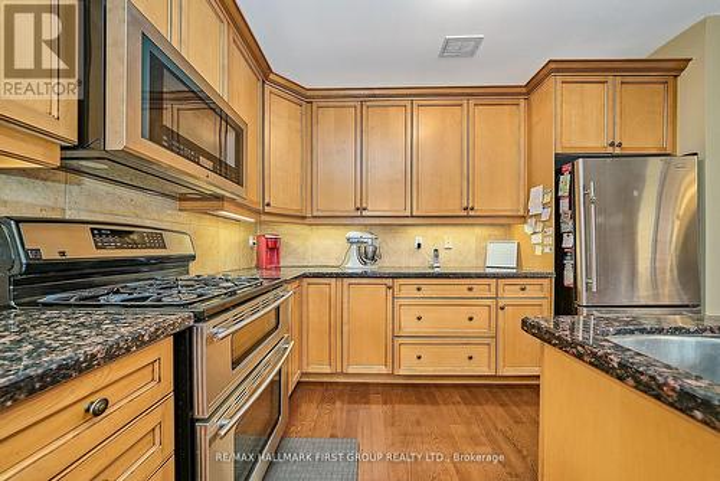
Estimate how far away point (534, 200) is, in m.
3.029
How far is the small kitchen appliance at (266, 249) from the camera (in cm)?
322.5
